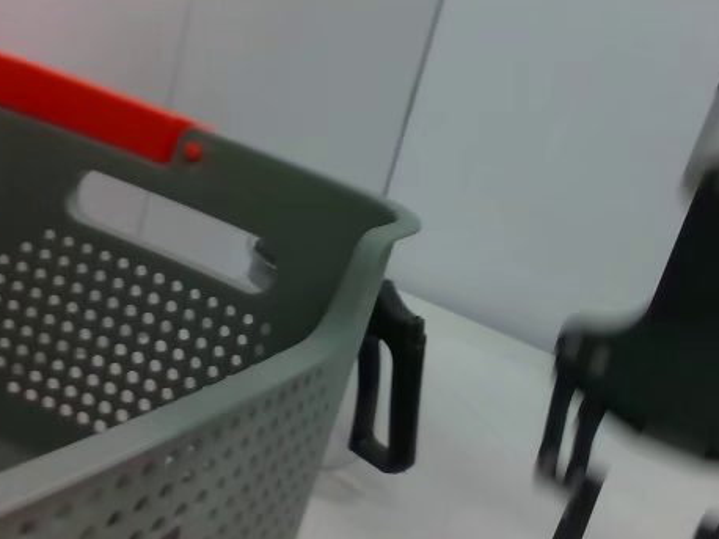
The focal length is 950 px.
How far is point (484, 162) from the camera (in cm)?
96.6
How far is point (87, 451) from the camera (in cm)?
21.1
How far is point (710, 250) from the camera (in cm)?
35.0
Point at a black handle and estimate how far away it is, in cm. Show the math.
Position in the image: (394, 327)
Edges: (380, 470), (396, 290)
Size in the image = sqrt((396 - 380)^2 + (470 - 290)^2) = 181 px
True size: about 10.5 cm
Distance from the camera = focal length * true size / size in the image = 950 * 10.5 / 181 = 55.1 cm
